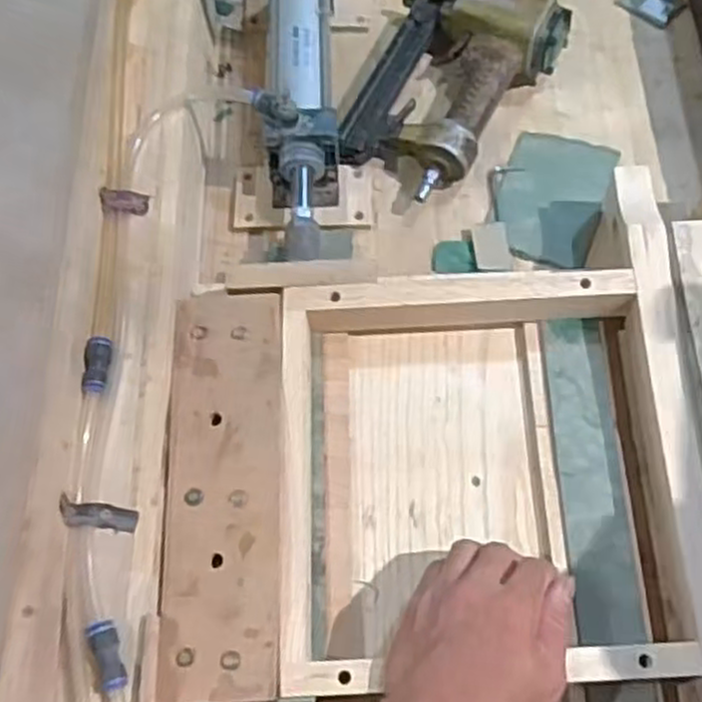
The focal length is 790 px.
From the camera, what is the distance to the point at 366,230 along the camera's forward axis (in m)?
0.697

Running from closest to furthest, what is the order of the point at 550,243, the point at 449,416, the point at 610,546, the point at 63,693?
the point at 63,693, the point at 610,546, the point at 449,416, the point at 550,243

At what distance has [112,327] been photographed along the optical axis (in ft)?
1.892

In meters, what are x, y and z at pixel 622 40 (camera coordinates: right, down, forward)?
(0.272, -0.311, 0.782)

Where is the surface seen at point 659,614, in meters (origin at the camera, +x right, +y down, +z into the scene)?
(0.227, 0.194, 0.571)

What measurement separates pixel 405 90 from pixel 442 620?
0.502 meters

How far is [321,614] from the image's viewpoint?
55.5cm

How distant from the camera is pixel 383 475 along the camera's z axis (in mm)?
601

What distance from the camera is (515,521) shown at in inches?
23.01

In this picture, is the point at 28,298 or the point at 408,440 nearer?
the point at 28,298

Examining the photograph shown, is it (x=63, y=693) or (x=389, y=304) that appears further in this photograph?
(x=389, y=304)

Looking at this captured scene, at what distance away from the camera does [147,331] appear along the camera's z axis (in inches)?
22.79

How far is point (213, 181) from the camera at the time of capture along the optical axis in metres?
0.727

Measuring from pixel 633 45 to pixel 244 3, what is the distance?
0.391 meters

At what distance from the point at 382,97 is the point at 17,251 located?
1.181 feet

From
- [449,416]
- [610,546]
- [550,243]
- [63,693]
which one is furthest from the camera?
[550,243]

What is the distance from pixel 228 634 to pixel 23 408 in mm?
193

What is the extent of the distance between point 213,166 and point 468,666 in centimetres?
49.0

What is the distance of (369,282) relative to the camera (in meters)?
0.608

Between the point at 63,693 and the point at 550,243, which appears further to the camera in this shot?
the point at 550,243

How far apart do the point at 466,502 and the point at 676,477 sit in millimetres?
151

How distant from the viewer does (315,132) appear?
2.149 ft

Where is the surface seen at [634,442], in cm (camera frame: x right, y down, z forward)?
(22.6, 7.3, 62.0)
